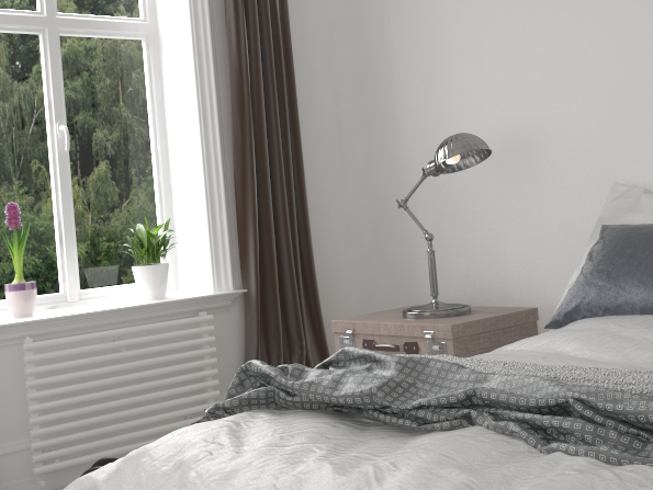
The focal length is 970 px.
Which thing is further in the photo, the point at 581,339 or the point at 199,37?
the point at 199,37

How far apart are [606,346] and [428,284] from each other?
182 centimetres

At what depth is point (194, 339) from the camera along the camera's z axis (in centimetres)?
422

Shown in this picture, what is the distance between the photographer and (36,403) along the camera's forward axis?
3738 millimetres

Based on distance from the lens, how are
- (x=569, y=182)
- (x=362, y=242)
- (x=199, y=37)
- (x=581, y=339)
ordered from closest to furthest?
(x=581, y=339), (x=569, y=182), (x=199, y=37), (x=362, y=242)

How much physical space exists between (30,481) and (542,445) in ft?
8.35

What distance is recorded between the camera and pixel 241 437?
217cm

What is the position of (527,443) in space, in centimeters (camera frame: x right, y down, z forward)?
(37, 37, 188)

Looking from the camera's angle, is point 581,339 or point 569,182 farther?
point 569,182

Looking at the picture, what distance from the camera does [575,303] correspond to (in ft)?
10.5

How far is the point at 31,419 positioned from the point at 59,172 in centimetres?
114

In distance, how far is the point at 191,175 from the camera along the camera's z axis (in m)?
4.51

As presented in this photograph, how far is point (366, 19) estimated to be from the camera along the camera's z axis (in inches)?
187

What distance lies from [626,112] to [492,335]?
3.26ft

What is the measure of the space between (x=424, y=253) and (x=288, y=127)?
0.87m

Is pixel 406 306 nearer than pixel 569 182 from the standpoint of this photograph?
No

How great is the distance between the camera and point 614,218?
11.6 ft

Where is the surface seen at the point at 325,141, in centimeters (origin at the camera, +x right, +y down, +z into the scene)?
(-1, -52, 490)

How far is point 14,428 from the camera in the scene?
3.77m

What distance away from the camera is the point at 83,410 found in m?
3.85

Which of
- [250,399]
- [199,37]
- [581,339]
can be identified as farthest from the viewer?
[199,37]

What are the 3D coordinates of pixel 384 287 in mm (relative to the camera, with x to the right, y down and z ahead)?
(282, 207, 4811)

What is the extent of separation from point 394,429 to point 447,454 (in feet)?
1.30
